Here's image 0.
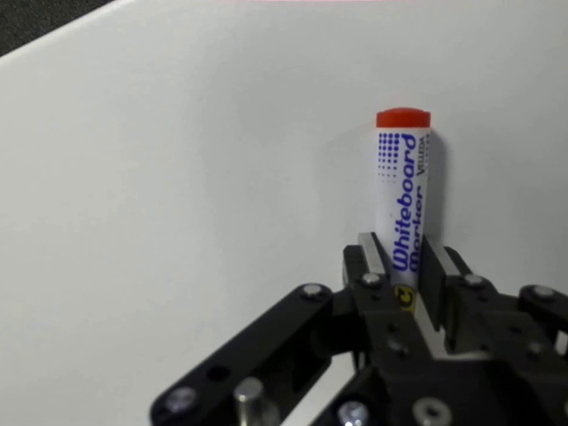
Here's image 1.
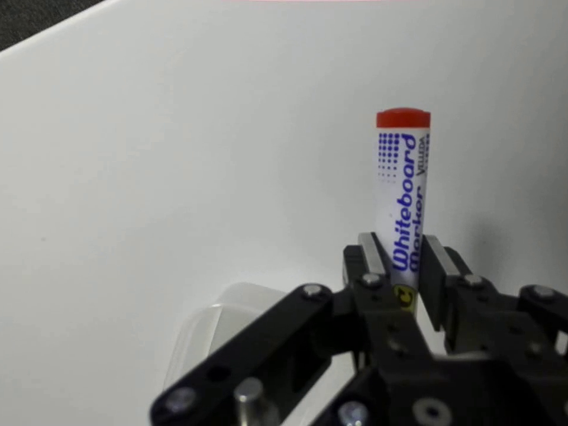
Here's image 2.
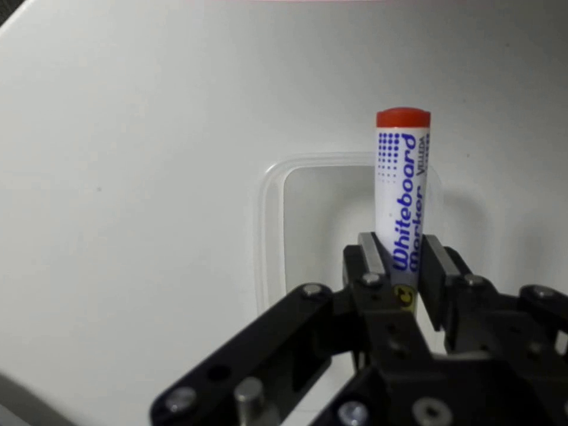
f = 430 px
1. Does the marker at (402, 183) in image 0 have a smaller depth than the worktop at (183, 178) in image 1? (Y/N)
Y
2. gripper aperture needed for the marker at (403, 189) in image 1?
About 1.8 cm
